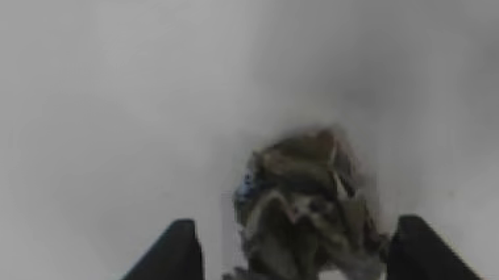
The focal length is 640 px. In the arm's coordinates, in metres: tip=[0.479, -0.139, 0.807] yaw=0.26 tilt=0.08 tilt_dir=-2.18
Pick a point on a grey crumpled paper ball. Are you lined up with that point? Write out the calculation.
Grey crumpled paper ball: pixel (295, 259)
Spot straight below the gripper: (291, 236)
Gap right in the picture ≈ 0.001 m
Gap up in the picture ≈ -0.001 m
Picture right, in the arm's axes = (cos(yaw), sin(yaw)) = (cos(0.26), sin(0.26)) = (0.966, 0.257)
Picture up, in the arm's axes = (-sin(yaw), cos(yaw)) = (-0.257, 0.966)
Move = gap right · picture right + gap up · picture up = 0.001 · (0.966, 0.257) + (-0.001) · (-0.257, 0.966) = (0.001, -0.001) m
Goal = tip + move = (0.479, -0.139) + (0.001, -0.001) = (0.480, -0.140) m
Distance to move = √(0.001² + (-0.001)²) = 0.001 m
Lined up (within 0.02 m)? 0.001 < 0.02, so yes
